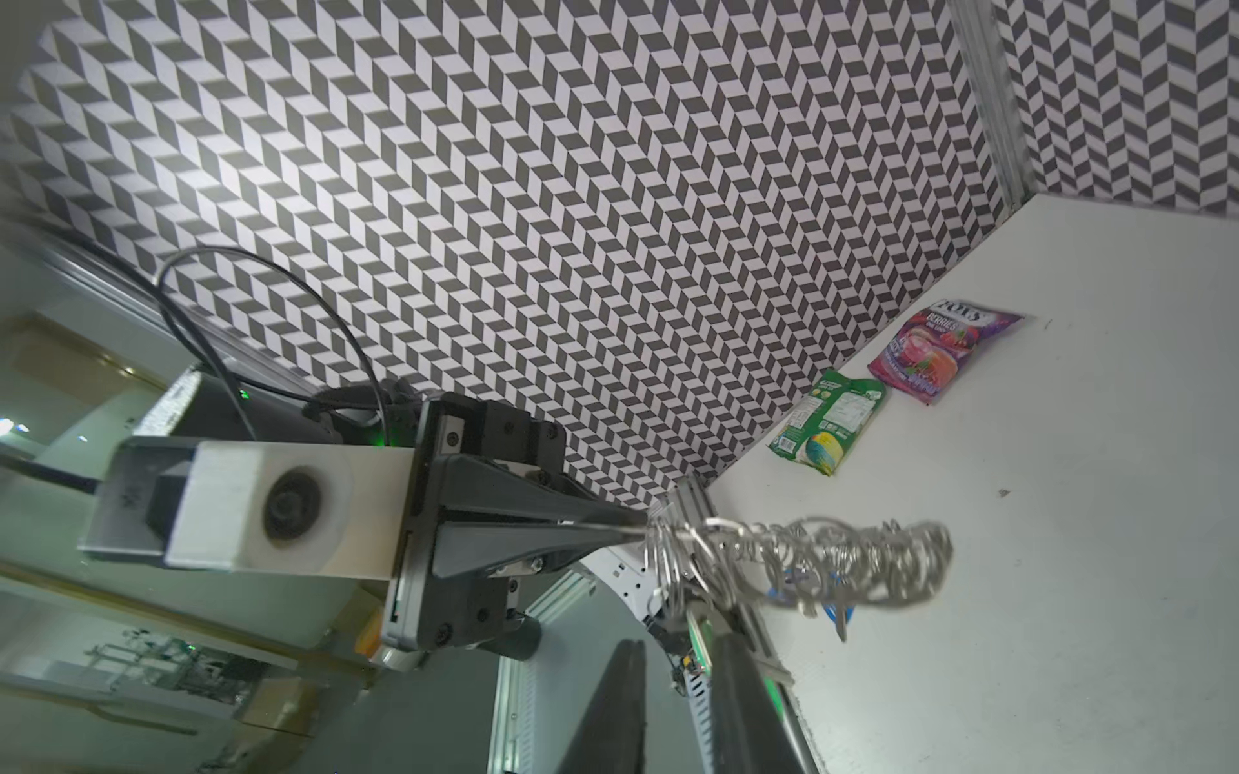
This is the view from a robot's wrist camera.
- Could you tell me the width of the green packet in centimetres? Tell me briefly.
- Edge to edge, the green packet spans 10.5 cm.
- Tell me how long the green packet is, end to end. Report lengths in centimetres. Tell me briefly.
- The length of the green packet is about 15.3 cm.
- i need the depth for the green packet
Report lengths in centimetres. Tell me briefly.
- Measured from the camera, the green packet is 66.3 cm away.
